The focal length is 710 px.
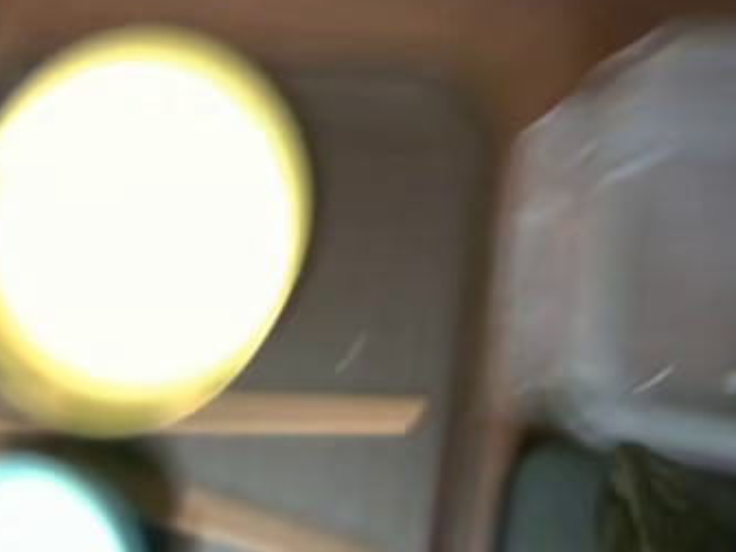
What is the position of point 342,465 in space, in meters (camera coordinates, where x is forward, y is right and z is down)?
(0.339, -0.013, 0.088)

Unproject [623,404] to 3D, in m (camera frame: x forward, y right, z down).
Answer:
(0.326, 0.107, 0.054)

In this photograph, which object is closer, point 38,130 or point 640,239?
point 640,239

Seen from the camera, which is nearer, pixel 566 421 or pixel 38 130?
pixel 566 421

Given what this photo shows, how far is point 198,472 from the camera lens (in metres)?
0.346

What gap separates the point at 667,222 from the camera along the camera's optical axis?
1.085ft

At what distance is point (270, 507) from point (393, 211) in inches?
6.02

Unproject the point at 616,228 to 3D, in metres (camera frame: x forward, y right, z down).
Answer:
(0.333, 0.108, -0.021)

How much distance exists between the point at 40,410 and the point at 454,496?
21.2 centimetres

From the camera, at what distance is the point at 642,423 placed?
32.4 centimetres

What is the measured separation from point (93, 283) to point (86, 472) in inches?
3.81

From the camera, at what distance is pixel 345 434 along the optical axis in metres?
0.340

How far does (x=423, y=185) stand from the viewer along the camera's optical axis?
346 millimetres

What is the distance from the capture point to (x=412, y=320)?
34.1 cm

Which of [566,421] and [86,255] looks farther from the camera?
[86,255]

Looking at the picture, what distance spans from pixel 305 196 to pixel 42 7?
0.639ft

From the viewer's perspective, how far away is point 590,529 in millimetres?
327

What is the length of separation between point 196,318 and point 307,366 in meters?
0.061

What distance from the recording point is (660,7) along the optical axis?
13.49 inches

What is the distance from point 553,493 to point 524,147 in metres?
0.155

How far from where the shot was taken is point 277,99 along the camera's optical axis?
0.356 meters
